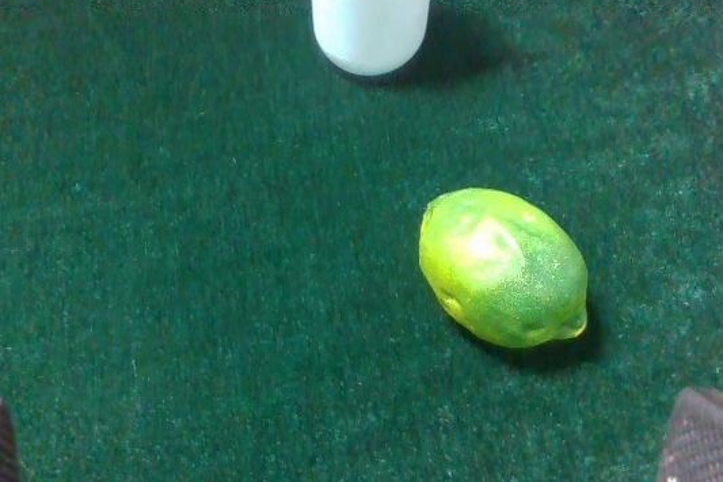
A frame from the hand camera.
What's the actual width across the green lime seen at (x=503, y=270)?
7.1 centimetres

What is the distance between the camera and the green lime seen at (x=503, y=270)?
35.3 centimetres

